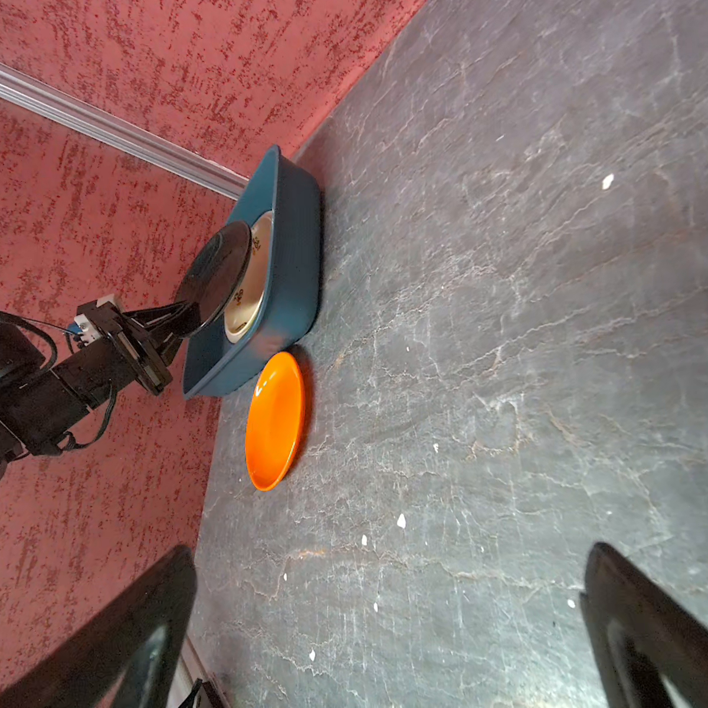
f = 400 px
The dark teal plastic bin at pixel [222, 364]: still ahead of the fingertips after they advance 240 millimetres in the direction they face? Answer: Yes
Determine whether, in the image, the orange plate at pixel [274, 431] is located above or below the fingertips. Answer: Above
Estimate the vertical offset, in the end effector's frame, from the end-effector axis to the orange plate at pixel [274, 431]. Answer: 216 millimetres down
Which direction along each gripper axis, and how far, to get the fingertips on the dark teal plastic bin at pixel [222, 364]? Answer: 189 millimetres left, 150 millimetres down and 360 millimetres forward
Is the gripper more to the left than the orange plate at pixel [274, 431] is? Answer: No
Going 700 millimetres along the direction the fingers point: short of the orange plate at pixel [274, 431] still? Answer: No
